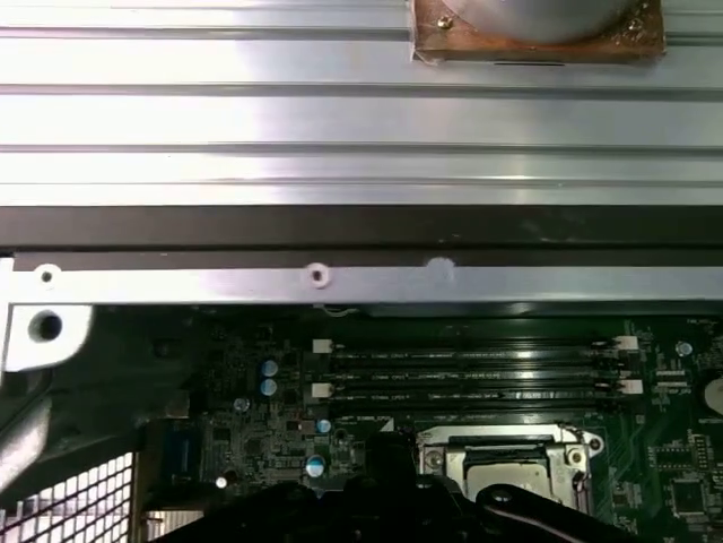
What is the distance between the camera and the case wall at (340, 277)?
0.084m
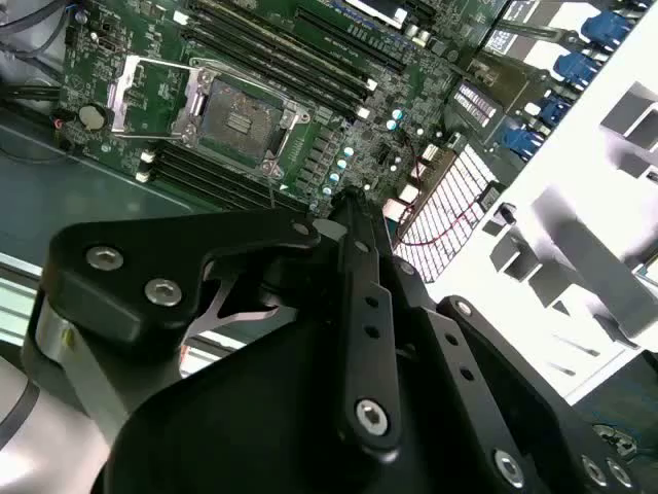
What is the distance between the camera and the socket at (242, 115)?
0.336m
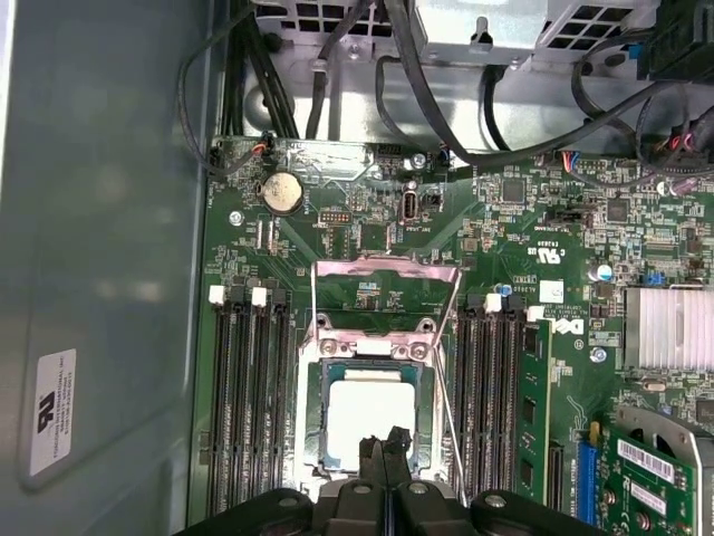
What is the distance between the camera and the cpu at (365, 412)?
0.222m
